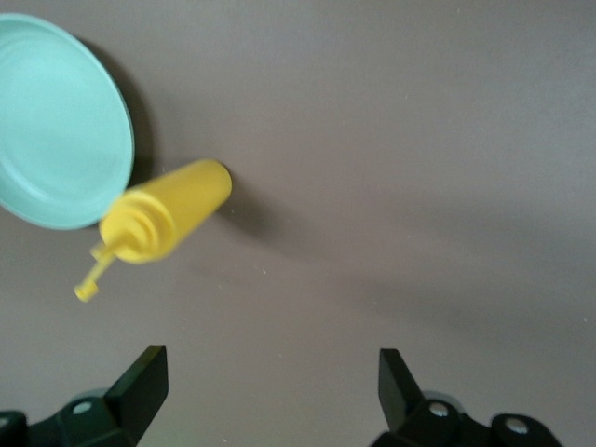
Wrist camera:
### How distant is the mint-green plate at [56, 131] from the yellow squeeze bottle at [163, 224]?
Between the yellow squeeze bottle at [163, 224] and the mint-green plate at [56, 131], the distance is 232 mm.

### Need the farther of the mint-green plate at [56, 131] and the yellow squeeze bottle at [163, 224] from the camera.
Comparing the yellow squeeze bottle at [163, 224] and the mint-green plate at [56, 131], the more distant object is the mint-green plate.

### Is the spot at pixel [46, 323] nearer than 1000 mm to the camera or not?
yes

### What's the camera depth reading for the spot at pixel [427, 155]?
In this image, the depth of the spot at pixel [427, 155] is roughly 320 mm.

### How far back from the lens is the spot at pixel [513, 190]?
From the lens, the spot at pixel [513, 190] is about 318 mm away.

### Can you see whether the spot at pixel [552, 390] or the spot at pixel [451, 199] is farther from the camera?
Comparing the spot at pixel [451, 199] and the spot at pixel [552, 390], the more distant object is the spot at pixel [552, 390].

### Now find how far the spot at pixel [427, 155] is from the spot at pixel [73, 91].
The distance separating the spot at pixel [73, 91] and the spot at pixel [427, 155] is roughly 343 mm.

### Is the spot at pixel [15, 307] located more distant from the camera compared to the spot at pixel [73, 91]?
yes

